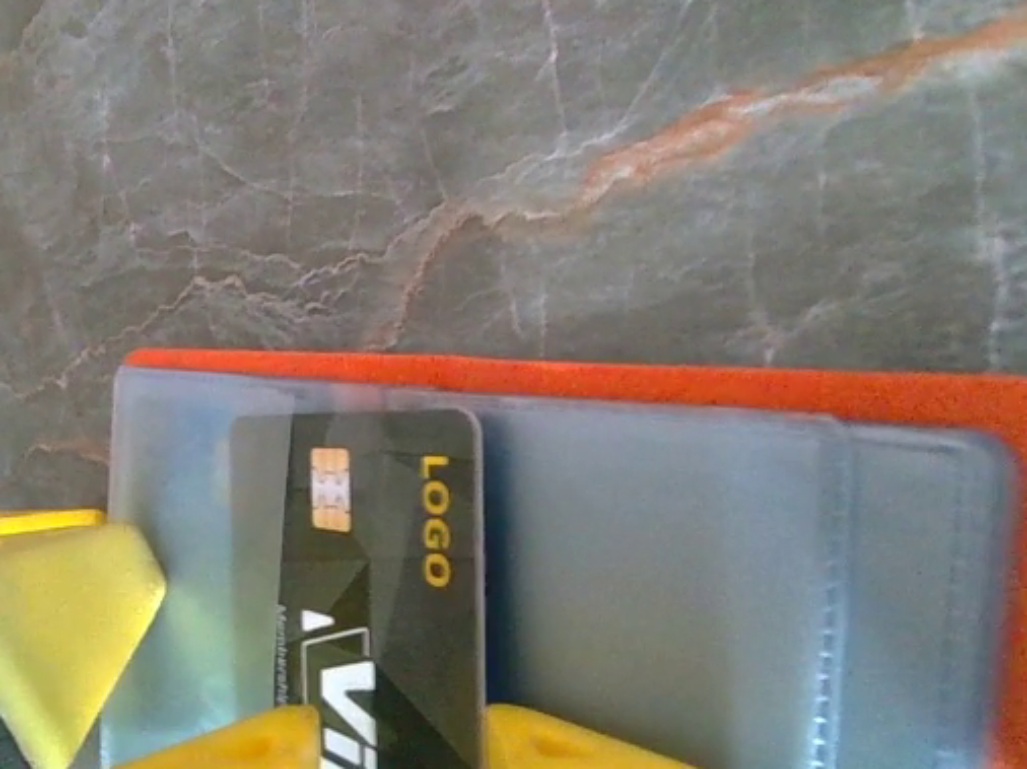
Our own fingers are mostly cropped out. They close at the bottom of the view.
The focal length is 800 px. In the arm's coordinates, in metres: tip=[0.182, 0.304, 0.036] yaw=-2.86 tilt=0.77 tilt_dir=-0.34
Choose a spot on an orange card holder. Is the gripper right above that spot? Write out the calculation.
Orange card holder: at (961, 404)
Going straight down, the gripper lands at: (420, 735)
Offset right in the image ≈ 0.052 m
Offset up in the image ≈ 0.039 m
Image right, in the arm's axes = (cos(yaw), sin(yaw)) = (cos(-2.86), sin(-2.86)) = (-0.961, -0.278)
Image up, in the arm's axes = (-sin(yaw), cos(yaw)) = (0.278, -0.961)
Move = offset right × image right + offset up × image up = 0.052 × (-0.961, -0.278) + 0.039 × (0.278, -0.961) = (-0.039, -0.052) m
Target = tip + move = (0.182, 0.304) + (-0.039, -0.052) = (0.143, 0.252) m
Length of the move = √((-0.039)² + (-0.052)²) = 0.065 m
Lined up (within 0.02 m)? 0.065 ≥ 0.02, so no
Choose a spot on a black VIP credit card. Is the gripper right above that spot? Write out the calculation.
Black VIP credit card: at (382, 575)
Going straight down, the gripper lands at: (420, 735)
Offset right in the image ≈ -0.007 m
Offset up in the image ≈ 0.019 m
Image right, in the arm's axes = (cos(yaw), sin(yaw)) = (cos(-2.86), sin(-2.86)) = (-0.961, -0.278)
Image up, in the arm's axes = (-sin(yaw), cos(yaw)) = (0.278, -0.961)
Move = offset right × image right + offset up × image up = -0.007 × (-0.961, -0.278) + 0.019 × (0.278, -0.961) = (0.012, -0.016) m
Target = tip + move = (0.182, 0.304) + (0.012, -0.016) = (0.194, 0.288) m
Length of the move = √(0.012² + (-0.016)²) = 0.02000 m
Lined up (within 0.02 m)? 0.02000 ≥ 0.02, so no
